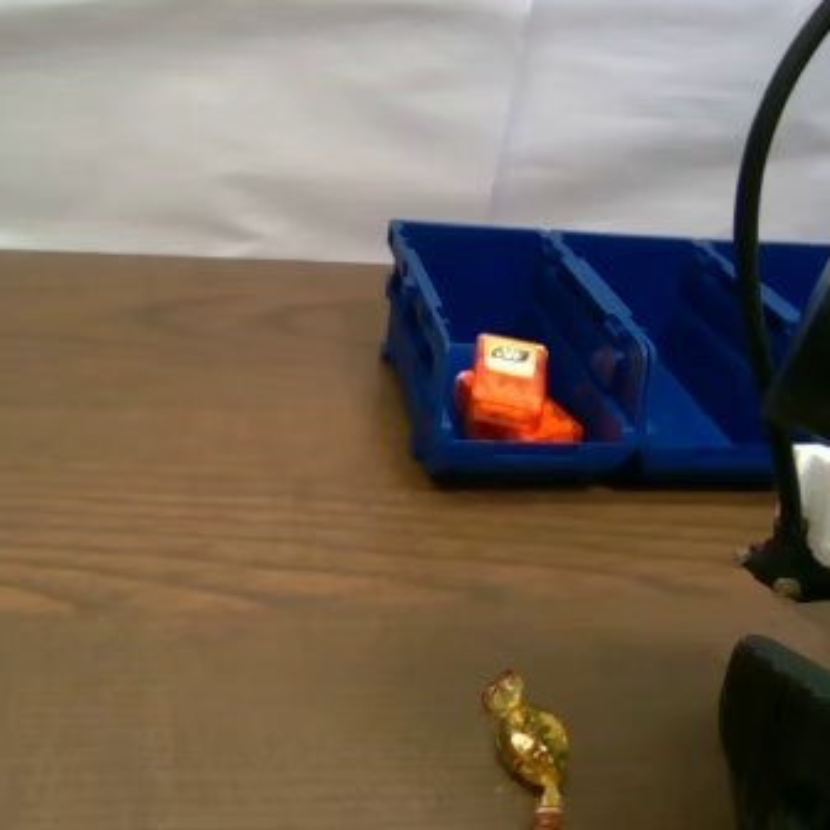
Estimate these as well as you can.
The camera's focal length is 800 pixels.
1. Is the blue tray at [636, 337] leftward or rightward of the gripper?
With the gripper as reference, the blue tray sits to the right.
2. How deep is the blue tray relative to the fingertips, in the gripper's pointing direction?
The approach-axis offset between the TCP and the blue tray is 11.2 inches.
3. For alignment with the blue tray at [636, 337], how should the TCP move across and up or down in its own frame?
To line the gripper up with the blue tray at [636, 337] in its own frame, it should move 5.1 inches to the right and 2.8 inches down.
